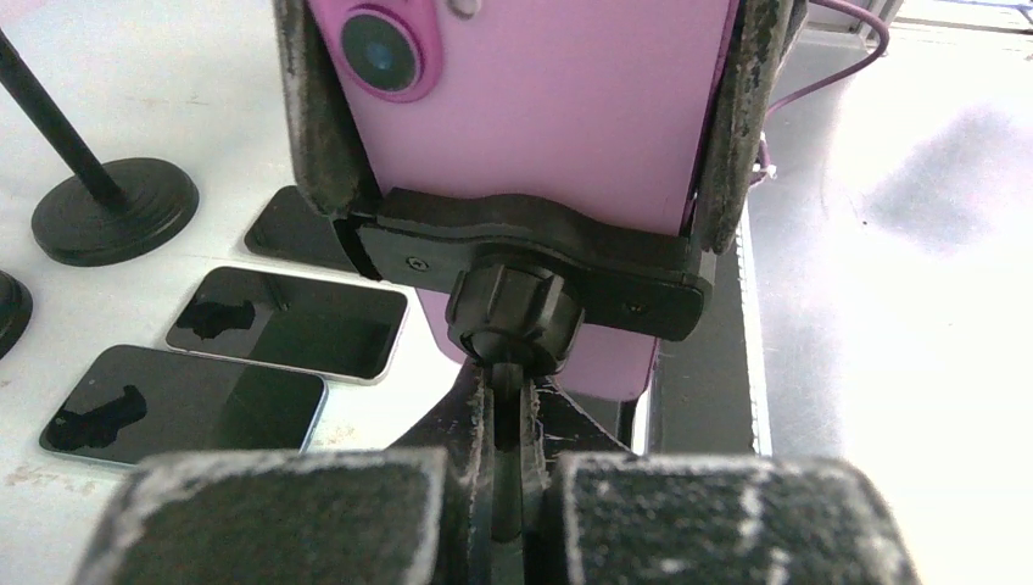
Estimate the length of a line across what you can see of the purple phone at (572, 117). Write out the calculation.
Actual span: about 6.6 cm
Endpoints: (353, 117), (705, 117)
Apparent span = 705 - 353 = 352 px
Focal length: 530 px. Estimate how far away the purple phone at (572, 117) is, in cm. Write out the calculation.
Distance = focal length * actual span / apparent span = 530 * 6.6 / 352 = 9.9 cm
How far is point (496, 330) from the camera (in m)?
0.10
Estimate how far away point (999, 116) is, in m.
0.52
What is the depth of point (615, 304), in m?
0.11
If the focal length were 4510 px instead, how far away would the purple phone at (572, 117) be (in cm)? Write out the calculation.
Distance = focal length * actual span / apparent span = 4510 * 6.6 / 352 = 84.6 cm
